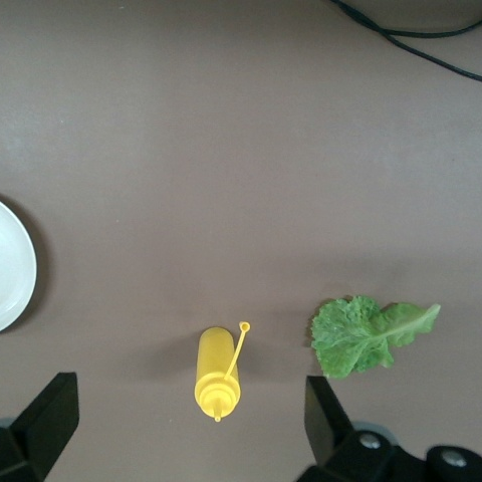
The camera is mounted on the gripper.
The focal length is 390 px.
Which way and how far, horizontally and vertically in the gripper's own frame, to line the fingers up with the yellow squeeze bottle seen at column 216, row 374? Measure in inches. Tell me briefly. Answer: Move 0.3in right and 4.2in down.
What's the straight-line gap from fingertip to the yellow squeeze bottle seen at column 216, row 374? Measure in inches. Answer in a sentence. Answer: Distance from the claw tips to the yellow squeeze bottle seen at column 216, row 374 is estimated at 10.1in.
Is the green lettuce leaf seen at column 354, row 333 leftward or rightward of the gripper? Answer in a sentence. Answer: To reach the green lettuce leaf seen at column 354, row 333, the hand has to go right.
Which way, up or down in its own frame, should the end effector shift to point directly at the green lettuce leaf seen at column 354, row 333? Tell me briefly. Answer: Go down.
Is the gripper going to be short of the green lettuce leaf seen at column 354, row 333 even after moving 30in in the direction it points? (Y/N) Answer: N
